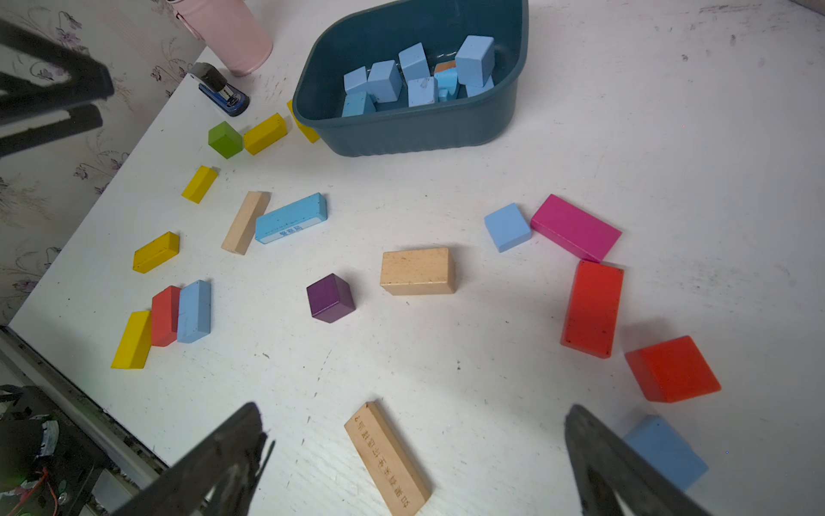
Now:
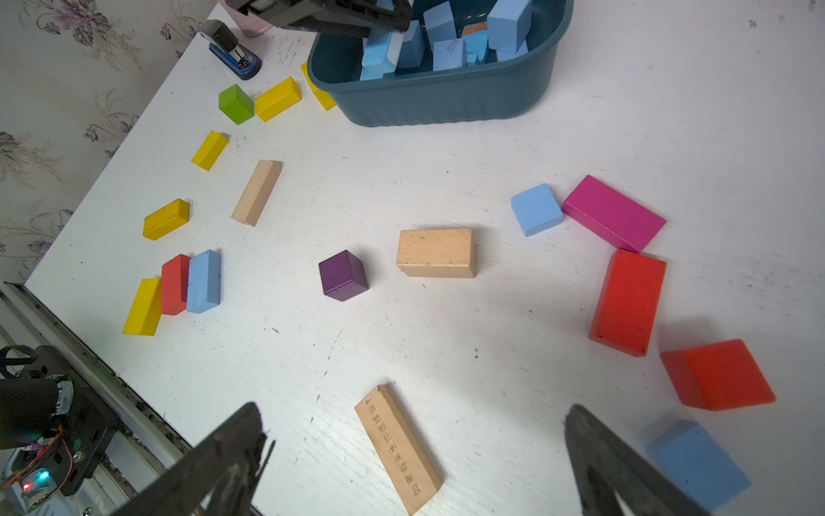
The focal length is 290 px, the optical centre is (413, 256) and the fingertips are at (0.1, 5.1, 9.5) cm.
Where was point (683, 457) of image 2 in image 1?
[648, 449]
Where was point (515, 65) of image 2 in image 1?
[481, 100]
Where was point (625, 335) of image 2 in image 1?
[591, 338]
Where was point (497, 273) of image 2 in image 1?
[475, 288]
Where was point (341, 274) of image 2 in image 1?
[328, 296]
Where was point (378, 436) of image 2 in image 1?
[367, 452]
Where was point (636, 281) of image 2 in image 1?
[598, 289]
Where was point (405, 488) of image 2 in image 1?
[394, 501]
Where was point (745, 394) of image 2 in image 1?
[696, 386]
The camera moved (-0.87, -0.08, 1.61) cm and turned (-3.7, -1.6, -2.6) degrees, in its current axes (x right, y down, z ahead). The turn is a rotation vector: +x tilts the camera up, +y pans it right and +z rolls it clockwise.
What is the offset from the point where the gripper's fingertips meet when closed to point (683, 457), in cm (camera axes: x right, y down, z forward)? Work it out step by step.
Same point in image 1: (648, 449)
Lens distortion: small
With the camera's turn undone = (648, 449) rotated by (3.7, 1.6, 2.6) degrees = (643, 437)
Disparity in x = 643 − 683 = -40 px
Pixels from centre = 643 − 413 = 230 px
Depth = (focal length × move right − pixels from centre × move ahead) / disparity = (290 × (-0.87) − 230 × 1.61) / (-40) = (-252.3 − 370.3) / (-40) = -622.6 / (-40) = 15.6 cm
Right of the camera ≈ 14.6 cm
Down from the camera ≈ 10.1 cm
From the fingertips = (right, down, depth) − fingertips = (14.6, 10.1, 15.6) − (0.1, 5.1, 9.5) = (14.5, 5.0, 6.1) cm
Between the fingers? no
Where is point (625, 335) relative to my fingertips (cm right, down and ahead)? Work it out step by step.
Same point in image 1: (591, 338)
Lens distortion: small
With the camera's turn undone = (591, 338) rotated by (3.7, 1.6, 2.6) degrees = (596, 327)
Disparity in x = 596 − 625 = -29 px
Pixels from centre = 596 − 413 = 183 px
Depth = (focal length × move right − pixels from centre × move ahead) / disparity = (290 × (-0.87) − 183 × 1.61) / (-29) = (-252.3 − 294.63) / (-29) = -546.93 / (-29) = 18.9 cm
Right of the camera ≈ 13.9 cm
Down from the camera ≈ 4.8 cm
From the fingertips = (right, down, depth) − fingertips = (13.9, 4.8, 18.9) − (0.1, 5.1, 9.5) = (13.8, -0.3, 9.4) cm
Between the fingers? no
